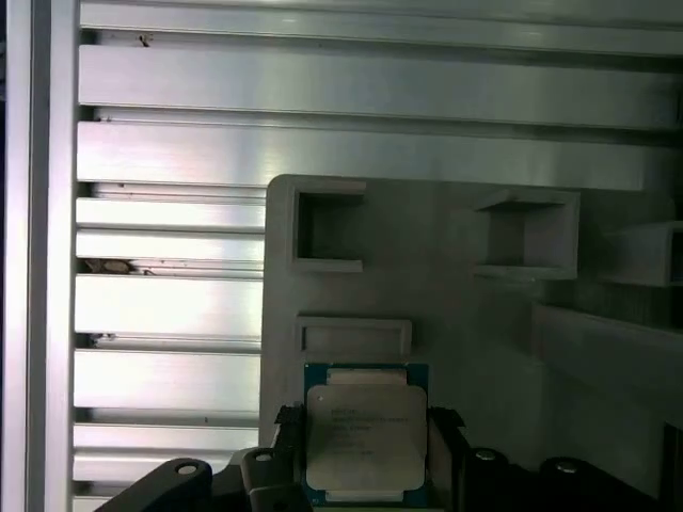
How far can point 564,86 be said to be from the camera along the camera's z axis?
0.734 feet

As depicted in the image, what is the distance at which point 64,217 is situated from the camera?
0.218 metres

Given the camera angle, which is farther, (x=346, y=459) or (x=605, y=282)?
(x=605, y=282)

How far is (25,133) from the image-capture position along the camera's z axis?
0.216 metres

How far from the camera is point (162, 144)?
21.9cm

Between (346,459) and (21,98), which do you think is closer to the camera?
(346,459)

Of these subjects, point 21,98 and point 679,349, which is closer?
point 679,349

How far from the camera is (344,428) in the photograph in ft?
0.473

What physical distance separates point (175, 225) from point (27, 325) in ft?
0.306

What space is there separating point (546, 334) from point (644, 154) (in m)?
0.113

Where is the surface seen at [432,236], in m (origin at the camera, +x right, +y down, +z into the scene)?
(0.047, -0.013, 0.218)

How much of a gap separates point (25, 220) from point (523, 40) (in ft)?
0.914

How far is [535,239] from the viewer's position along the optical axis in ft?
0.680

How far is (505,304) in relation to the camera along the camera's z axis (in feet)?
0.722

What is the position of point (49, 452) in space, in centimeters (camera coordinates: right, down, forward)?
(-15.4, 10.1, 22.1)

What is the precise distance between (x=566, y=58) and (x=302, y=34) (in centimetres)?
14.2

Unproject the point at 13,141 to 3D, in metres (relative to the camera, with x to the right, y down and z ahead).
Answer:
(-0.169, -0.062, 0.215)

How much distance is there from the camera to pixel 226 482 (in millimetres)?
103

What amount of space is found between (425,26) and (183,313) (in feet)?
0.651

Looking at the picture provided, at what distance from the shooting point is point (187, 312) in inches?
8.74
